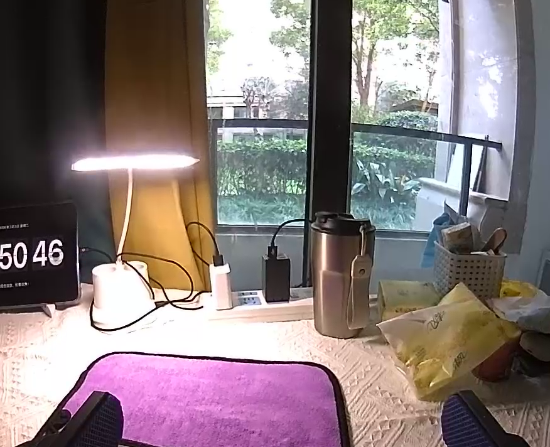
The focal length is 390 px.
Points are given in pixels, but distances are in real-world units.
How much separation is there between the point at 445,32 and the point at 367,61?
2.056 feet

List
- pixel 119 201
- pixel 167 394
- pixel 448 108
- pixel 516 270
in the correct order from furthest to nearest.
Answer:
pixel 448 108 > pixel 516 270 > pixel 119 201 > pixel 167 394

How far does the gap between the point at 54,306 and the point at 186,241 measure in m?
0.248

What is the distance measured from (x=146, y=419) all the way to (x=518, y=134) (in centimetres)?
237.4

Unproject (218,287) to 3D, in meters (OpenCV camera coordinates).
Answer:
(-0.082, 0.091, 0.545)

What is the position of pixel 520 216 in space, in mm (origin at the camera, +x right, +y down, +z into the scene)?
(1496, -90, 2036)

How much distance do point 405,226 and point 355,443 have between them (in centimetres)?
229.1

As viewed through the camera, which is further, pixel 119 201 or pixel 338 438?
pixel 119 201

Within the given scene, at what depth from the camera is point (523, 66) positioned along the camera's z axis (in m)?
1.849

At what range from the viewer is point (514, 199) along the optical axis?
2.022 meters

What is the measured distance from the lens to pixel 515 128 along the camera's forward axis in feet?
6.352

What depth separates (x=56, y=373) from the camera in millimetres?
393

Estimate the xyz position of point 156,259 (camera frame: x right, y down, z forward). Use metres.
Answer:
(-0.193, 0.056, 0.610)

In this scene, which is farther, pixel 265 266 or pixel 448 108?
pixel 448 108

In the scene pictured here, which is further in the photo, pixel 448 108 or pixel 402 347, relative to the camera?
pixel 448 108

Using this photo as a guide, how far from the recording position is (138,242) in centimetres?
59.9

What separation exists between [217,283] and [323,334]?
16.7cm

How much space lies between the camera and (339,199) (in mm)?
713

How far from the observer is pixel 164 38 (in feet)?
1.705

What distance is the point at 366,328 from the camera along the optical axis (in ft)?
1.787

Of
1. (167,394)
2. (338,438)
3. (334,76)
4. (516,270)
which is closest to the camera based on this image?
(338,438)

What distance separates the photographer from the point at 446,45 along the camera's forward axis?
222.7 centimetres

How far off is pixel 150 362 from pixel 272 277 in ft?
0.724
